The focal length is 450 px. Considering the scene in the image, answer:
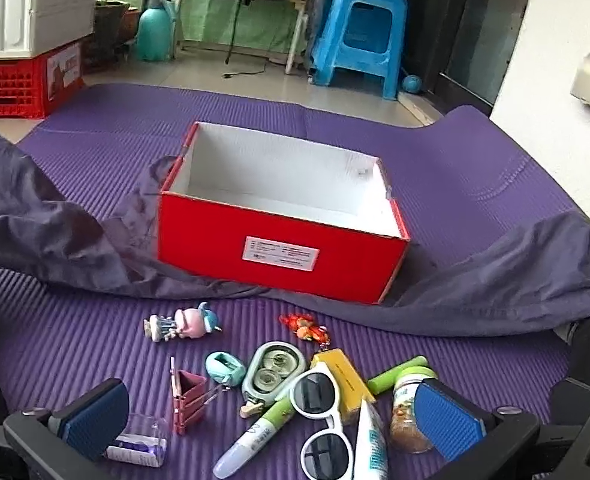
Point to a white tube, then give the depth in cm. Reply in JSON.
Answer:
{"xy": [369, 454], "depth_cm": 33.1}

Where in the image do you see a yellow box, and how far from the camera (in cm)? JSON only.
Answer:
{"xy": [340, 373], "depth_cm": 40.8}

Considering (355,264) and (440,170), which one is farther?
(440,170)

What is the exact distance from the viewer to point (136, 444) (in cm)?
31.4

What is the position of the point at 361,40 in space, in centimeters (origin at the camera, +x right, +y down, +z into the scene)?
(26.7, -79.3, 165.1)

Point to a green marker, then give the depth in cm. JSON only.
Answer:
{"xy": [255, 436], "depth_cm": 34.5}

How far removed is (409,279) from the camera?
597 mm

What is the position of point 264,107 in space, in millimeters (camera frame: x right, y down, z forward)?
(-82, -362, 1192)

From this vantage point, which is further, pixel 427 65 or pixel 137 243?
pixel 427 65

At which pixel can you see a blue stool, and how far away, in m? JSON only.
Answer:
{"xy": [358, 36], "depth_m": 1.643}

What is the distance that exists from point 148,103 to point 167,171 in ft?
1.637

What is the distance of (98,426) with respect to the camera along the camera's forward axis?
0.104 m

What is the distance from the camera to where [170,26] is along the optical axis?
1.525 m

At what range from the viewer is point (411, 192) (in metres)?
0.895

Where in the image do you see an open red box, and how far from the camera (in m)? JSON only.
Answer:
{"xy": [283, 241], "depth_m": 0.487}

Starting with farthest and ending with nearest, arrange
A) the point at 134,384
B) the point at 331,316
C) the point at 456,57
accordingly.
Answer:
the point at 456,57, the point at 331,316, the point at 134,384

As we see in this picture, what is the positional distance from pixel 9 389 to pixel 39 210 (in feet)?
0.642

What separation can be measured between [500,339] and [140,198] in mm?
546

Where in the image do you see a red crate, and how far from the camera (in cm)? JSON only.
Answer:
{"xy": [3, 88], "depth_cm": 85.2}

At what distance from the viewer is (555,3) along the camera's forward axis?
807 mm

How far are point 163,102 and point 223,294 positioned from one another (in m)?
0.761

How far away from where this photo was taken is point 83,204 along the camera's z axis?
61.8 cm

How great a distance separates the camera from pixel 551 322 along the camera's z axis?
0.523m
